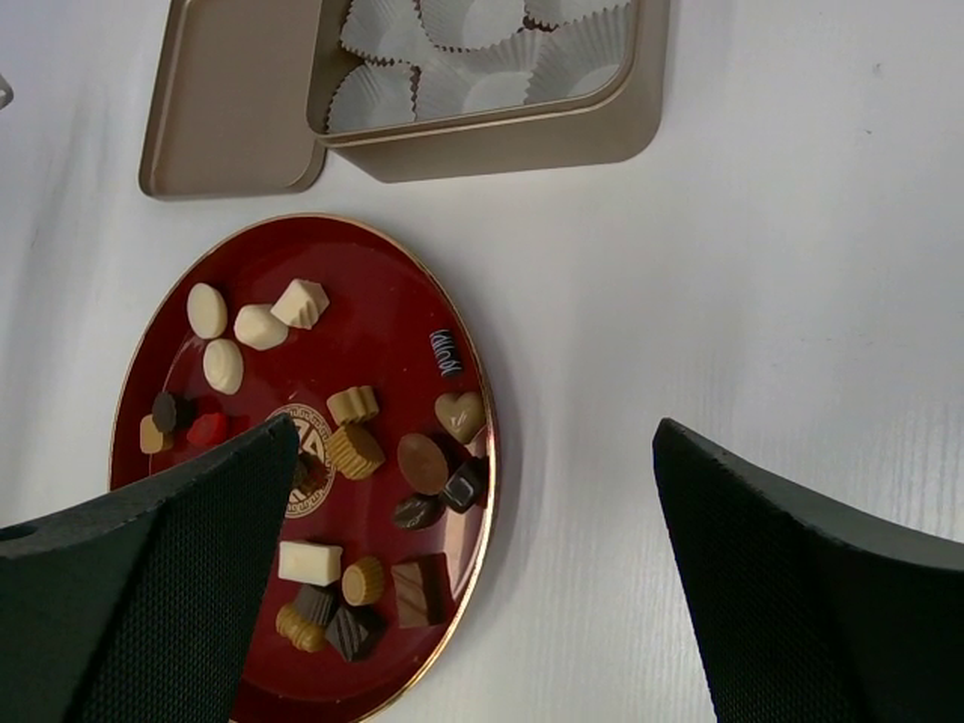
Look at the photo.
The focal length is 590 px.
Query: Do I correct left or right to get aligned with the plate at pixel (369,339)?
Result: Left.
Query: Should the hand be moved left or right to match up with the lid at pixel (229,134)?
Result: Left.
Query: How far do I need to slide sideways to line up with the cream-white chocolate at pixel (303,302), in mm? A rough figure will do. Say it as you would aloud.
Result: Left: one hundred five millimetres.
